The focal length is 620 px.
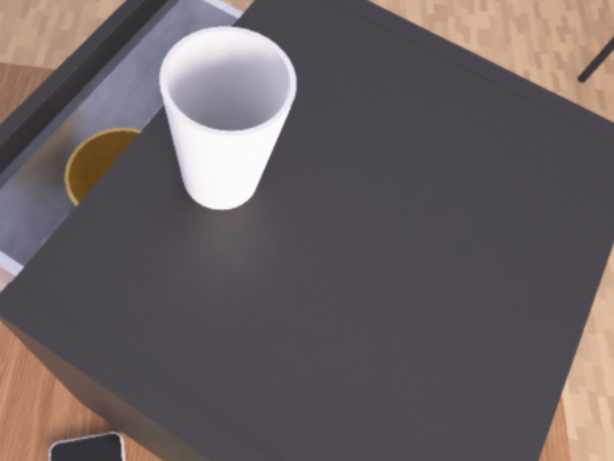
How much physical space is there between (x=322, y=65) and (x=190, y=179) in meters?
0.149

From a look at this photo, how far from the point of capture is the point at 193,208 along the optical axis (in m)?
0.386

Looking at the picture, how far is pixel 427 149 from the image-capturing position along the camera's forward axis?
0.433 metres

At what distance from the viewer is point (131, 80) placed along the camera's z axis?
20.10 inches

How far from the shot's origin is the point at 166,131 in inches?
15.95

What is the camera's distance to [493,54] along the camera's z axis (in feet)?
7.071

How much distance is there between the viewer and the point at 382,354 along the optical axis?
1.208 ft

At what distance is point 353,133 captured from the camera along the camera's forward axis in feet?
1.405

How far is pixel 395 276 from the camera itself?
390mm

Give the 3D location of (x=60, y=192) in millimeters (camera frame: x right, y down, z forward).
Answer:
(-206, -32, 504)

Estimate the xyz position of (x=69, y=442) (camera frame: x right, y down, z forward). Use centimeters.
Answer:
(-23.7, 21.1, 61.9)

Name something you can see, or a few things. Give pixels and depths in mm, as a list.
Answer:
- cup (225,98): 365 mm
